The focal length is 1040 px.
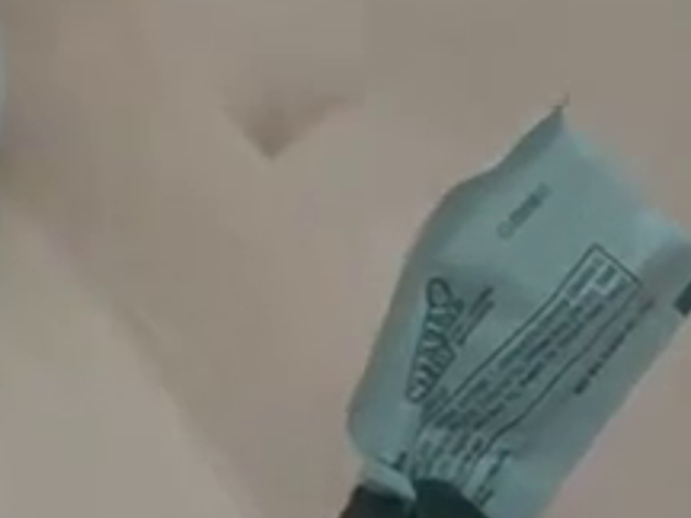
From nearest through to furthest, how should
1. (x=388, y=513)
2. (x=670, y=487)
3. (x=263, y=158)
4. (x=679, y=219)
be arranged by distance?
(x=388, y=513) < (x=670, y=487) < (x=679, y=219) < (x=263, y=158)

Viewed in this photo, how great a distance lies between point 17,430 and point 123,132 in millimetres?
73

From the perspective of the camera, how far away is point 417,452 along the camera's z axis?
104 millimetres

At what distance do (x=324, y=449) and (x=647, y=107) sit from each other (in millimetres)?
99

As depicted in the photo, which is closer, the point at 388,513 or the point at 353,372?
the point at 388,513

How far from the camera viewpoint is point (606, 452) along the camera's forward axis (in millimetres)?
198

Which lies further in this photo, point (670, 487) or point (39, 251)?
point (39, 251)

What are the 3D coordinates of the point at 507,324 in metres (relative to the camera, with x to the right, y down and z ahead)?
(0.017, 0.007, 0.109)

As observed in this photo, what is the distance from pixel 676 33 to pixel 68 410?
154 millimetres

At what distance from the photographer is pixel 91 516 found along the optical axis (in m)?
0.209

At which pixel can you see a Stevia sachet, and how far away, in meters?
(532, 343), 0.109 meters

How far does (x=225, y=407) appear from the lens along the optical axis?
21.3 centimetres

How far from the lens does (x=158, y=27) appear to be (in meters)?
0.253

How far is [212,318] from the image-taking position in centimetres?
22.2

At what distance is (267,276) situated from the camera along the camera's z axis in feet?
0.733

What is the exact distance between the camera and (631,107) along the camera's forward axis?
0.225m

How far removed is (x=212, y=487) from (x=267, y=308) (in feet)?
0.130

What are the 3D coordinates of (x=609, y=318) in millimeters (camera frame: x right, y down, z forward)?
(28, 6, 111)
